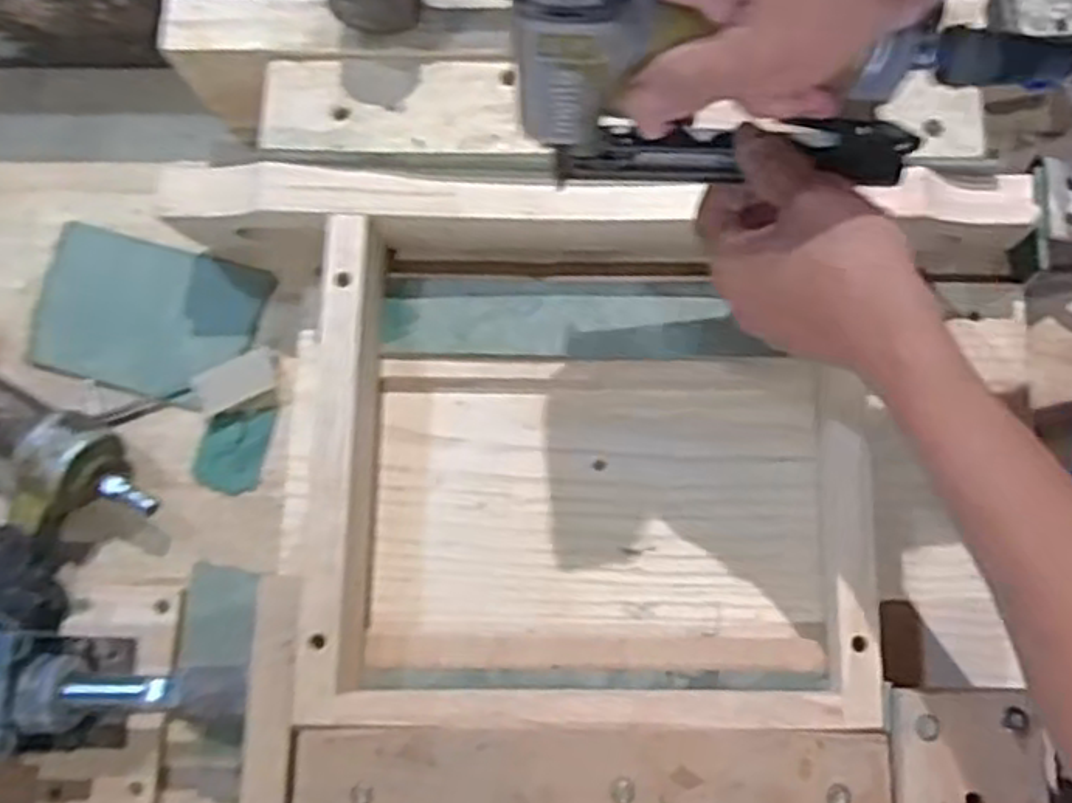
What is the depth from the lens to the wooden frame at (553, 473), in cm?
53.5
